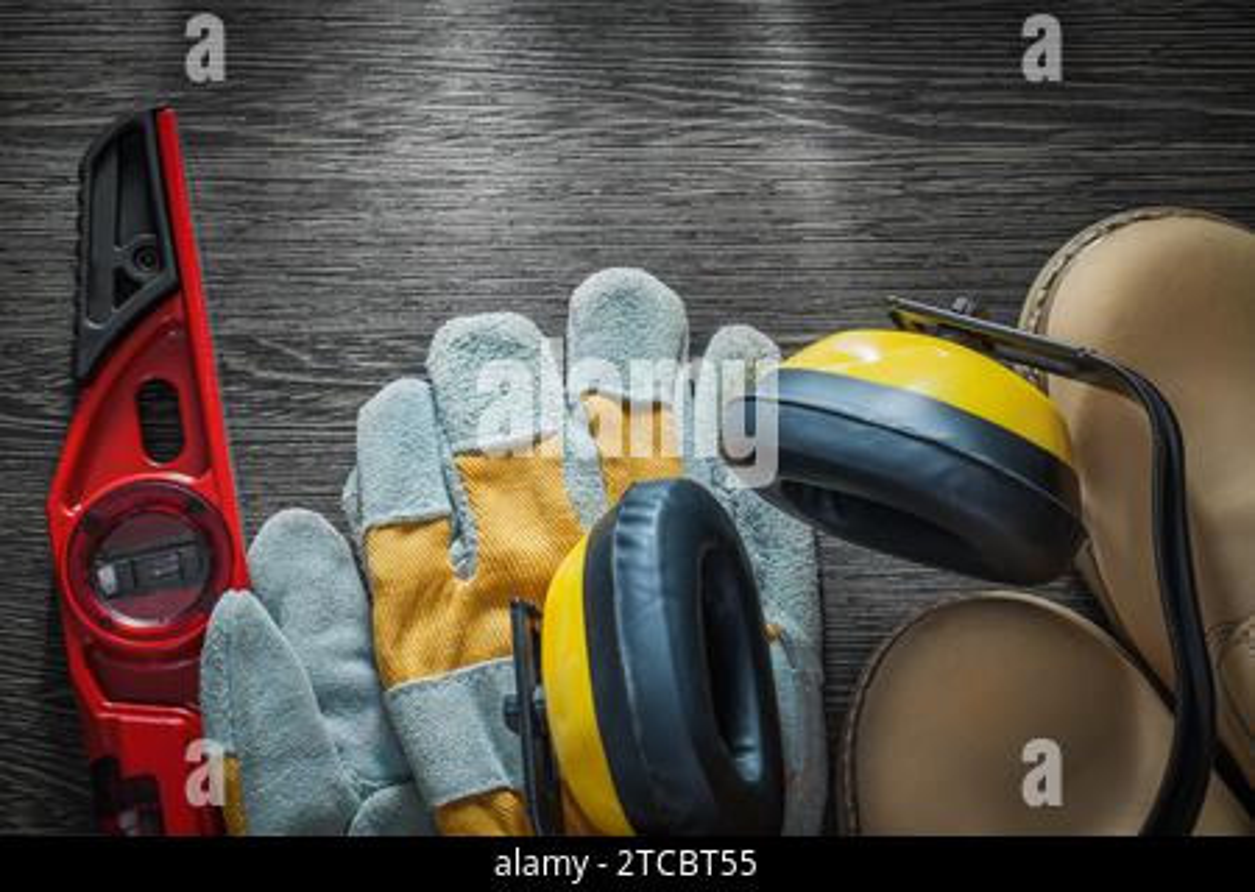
The ear muff headband located at (1167, 517) and the red spirit level located at (143, 483) differ in depth, and the closer of them is the ear muff headband.
In the real world, the longest dimension of the black ear cup located at (921, 469) is about 9.4 centimetres.
From one end to the other, the ear muff cushion located at (681, 667) is roughly 8.9 centimetres.
